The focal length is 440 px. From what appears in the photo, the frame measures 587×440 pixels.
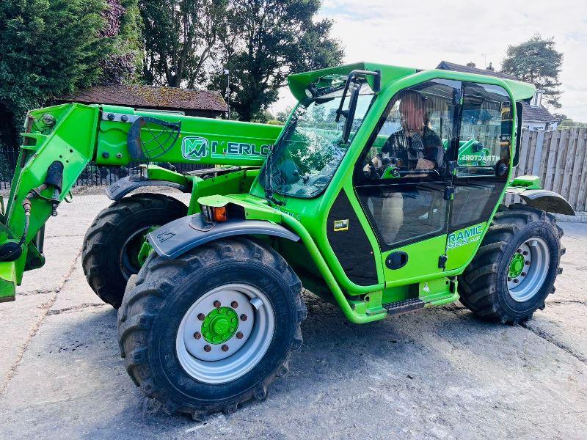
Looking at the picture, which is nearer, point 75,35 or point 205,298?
point 205,298

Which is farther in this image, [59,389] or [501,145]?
[501,145]

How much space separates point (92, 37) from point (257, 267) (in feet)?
52.5

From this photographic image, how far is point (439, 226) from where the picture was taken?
3.77 meters

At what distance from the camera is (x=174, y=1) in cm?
2569

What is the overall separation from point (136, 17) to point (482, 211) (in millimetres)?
22412

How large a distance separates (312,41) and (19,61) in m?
18.3

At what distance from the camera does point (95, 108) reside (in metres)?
3.46

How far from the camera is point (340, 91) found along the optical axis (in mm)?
3611

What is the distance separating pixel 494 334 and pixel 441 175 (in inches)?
65.2

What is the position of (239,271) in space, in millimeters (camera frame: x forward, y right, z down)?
(2762, -337, 324)

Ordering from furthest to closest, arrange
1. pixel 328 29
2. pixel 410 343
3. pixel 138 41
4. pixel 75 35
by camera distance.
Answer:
pixel 328 29, pixel 138 41, pixel 75 35, pixel 410 343

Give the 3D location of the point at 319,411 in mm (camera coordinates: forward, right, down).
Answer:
(2910, 172, 1260)

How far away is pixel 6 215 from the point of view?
3.24 m

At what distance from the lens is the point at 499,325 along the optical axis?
4.35 metres

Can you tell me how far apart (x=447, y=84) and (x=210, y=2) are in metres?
27.2

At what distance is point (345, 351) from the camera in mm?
3723

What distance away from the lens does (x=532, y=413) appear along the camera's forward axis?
2969 millimetres

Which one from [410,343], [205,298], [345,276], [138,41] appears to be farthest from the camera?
[138,41]

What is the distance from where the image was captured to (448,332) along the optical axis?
4168 millimetres

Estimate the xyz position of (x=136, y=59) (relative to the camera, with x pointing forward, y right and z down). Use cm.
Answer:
(2028, -723, -740)

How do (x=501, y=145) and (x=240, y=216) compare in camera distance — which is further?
(x=501, y=145)

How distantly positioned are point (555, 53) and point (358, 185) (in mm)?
57002
